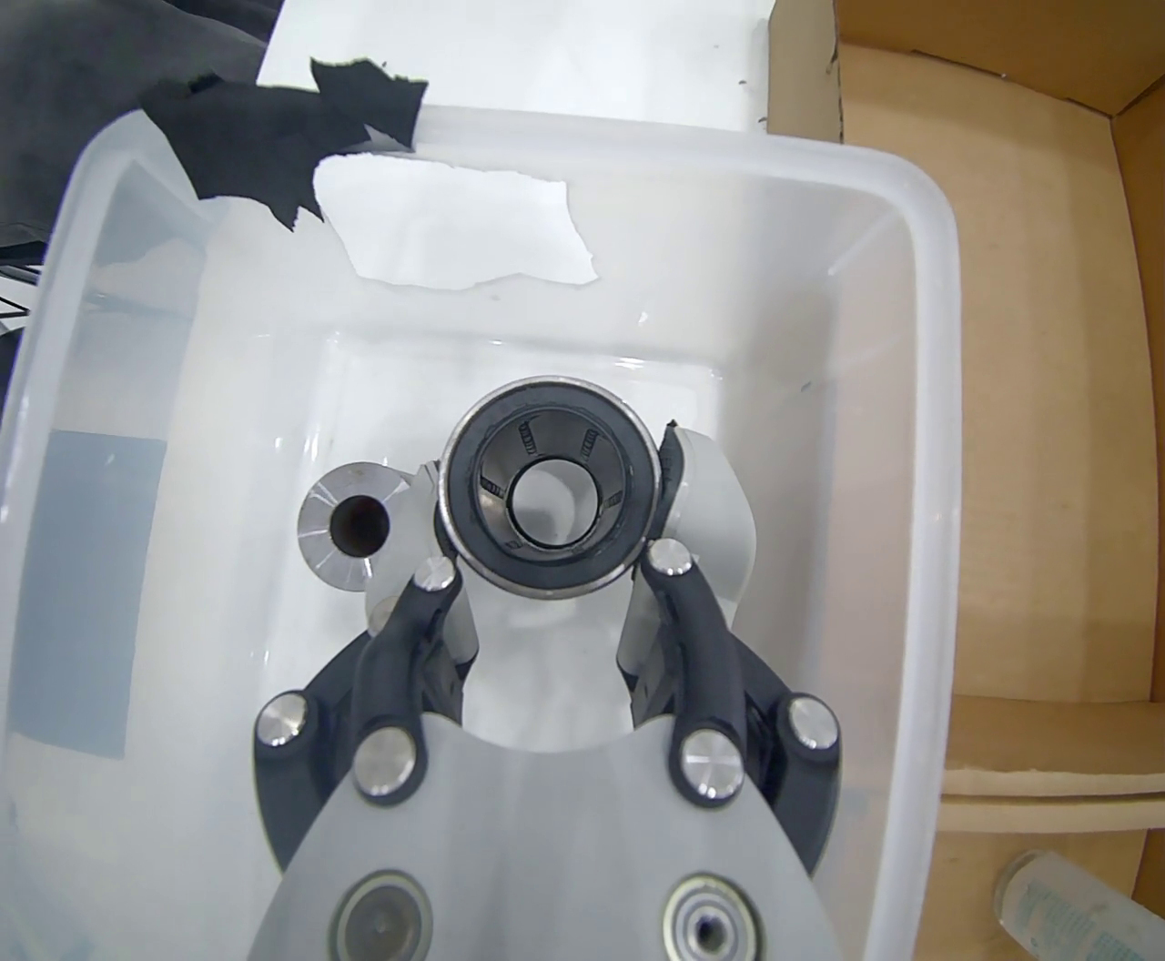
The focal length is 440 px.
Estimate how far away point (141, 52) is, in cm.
25.5
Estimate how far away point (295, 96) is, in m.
0.087
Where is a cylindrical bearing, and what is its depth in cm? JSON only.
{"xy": [548, 491], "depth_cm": 17.0}
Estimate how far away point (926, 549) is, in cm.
7.9
